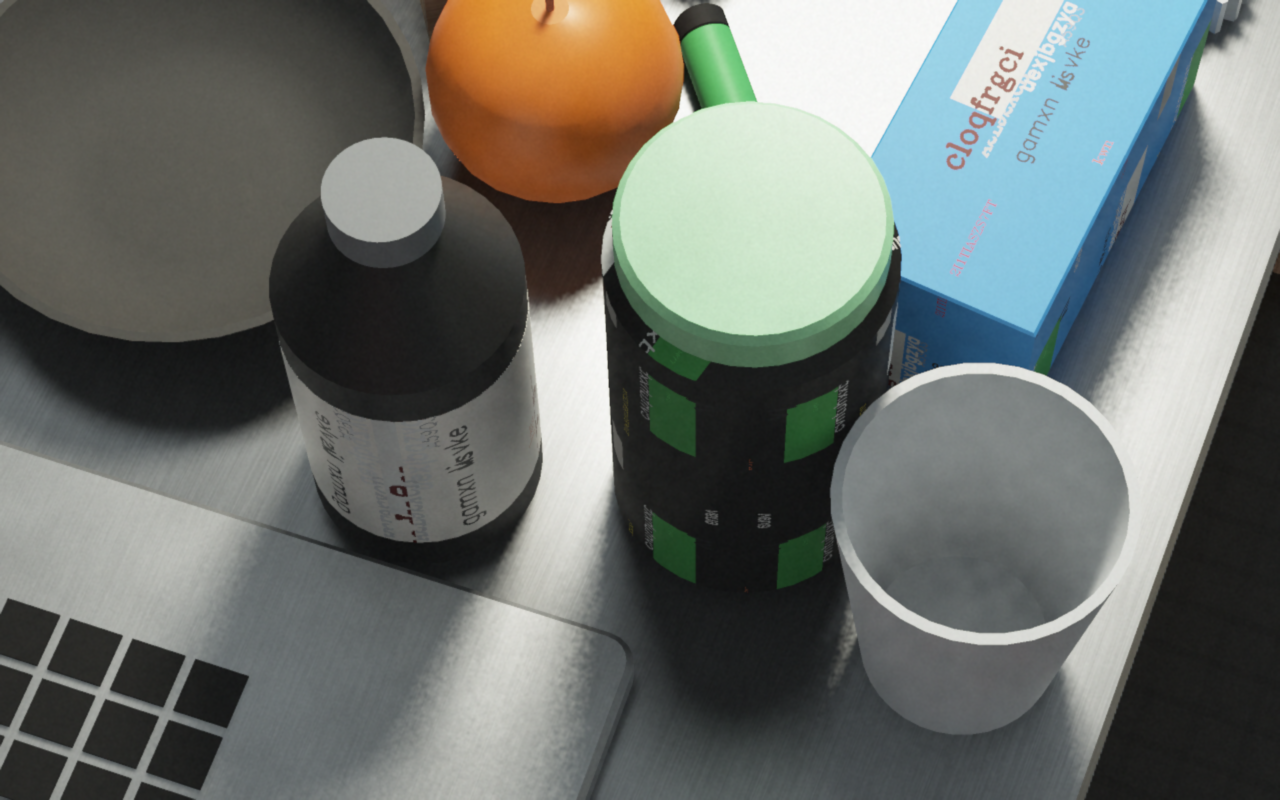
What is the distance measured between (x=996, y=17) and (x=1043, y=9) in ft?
0.045

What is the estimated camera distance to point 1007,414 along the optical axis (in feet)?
2.745

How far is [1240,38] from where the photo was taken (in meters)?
0.980

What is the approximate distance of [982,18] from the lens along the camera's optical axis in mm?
907

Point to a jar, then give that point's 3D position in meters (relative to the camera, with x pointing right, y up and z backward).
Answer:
(744, 337), at (0.025, 0.015, -0.765)

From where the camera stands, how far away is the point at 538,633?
2.891 ft

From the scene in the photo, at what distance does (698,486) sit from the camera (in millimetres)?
835

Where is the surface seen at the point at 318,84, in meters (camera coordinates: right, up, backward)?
(-0.098, 0.097, -0.968)

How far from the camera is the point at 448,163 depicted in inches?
37.96

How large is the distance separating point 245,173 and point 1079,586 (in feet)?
0.940

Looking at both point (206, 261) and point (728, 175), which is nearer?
point (728, 175)

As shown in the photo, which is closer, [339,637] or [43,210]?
[339,637]

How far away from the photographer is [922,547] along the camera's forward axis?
89.1 cm

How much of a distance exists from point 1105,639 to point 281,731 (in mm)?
232

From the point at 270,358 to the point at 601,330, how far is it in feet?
0.322

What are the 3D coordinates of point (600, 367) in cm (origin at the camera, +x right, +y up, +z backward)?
(-1.2, 1.0, -93.2)

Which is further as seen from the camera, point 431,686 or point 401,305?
point 431,686

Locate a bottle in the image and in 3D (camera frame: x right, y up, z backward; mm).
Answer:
[409, 355], at (-59, 11, -804)

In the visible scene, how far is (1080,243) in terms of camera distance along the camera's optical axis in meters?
0.874
